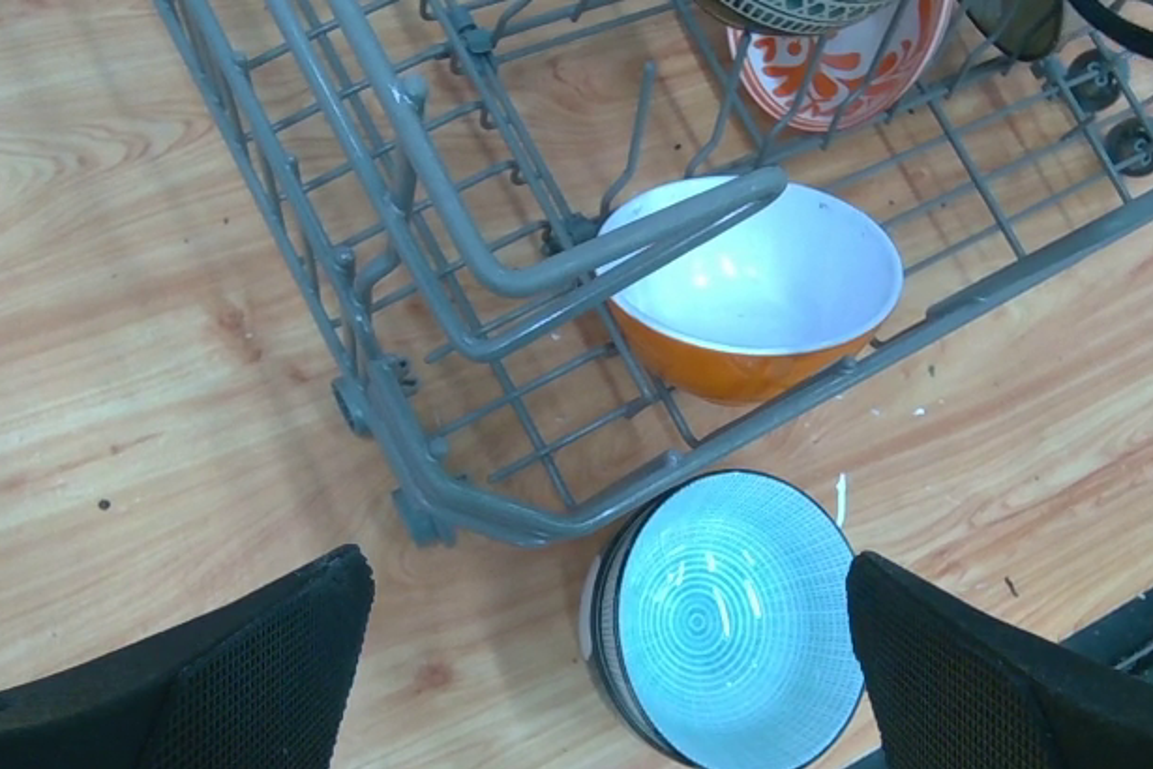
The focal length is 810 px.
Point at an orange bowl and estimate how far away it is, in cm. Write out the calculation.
Location: (767, 304)
Edge pixels: (654, 374), (883, 231)
Size in the image = √((883 - 654)² + (374 - 231)²) = 270 px
Actual size ≈ 10.9 cm
Depth = focal length · actual size / size in the image = 810 · 10.9 / 270 = 32.7 cm
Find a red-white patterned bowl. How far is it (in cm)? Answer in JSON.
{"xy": [778, 60], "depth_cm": 40.6}
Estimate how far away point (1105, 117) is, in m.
0.503
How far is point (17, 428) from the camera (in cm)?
31.7
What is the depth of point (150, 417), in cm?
33.1
